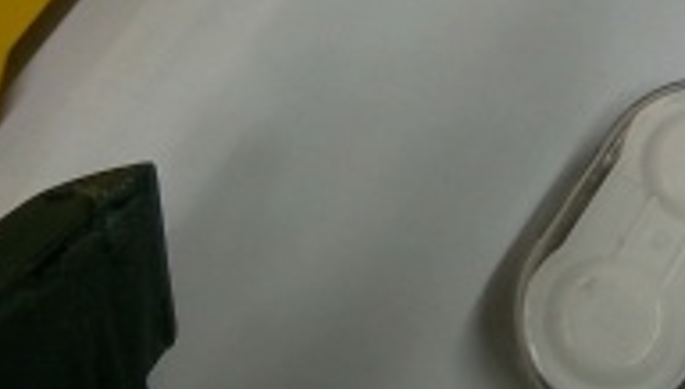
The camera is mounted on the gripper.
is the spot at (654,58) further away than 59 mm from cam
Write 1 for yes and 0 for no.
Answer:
1
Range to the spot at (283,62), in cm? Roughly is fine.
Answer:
16 cm
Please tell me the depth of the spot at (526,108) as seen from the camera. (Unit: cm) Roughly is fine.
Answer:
15 cm
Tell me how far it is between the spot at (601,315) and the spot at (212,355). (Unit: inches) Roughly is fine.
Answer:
3 in
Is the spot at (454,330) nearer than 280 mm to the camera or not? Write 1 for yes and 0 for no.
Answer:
1
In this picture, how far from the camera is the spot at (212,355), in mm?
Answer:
147 mm
